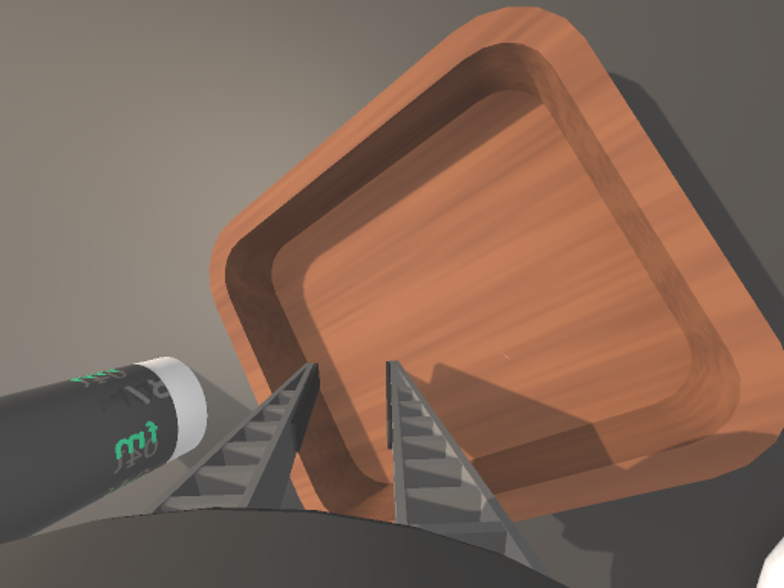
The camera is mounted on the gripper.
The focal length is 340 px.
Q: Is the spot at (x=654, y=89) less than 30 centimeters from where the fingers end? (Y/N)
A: Y
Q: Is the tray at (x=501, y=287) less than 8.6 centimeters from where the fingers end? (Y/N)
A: Y
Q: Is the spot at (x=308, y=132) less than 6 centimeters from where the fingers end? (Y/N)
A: N
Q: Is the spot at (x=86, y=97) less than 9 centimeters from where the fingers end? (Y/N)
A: N
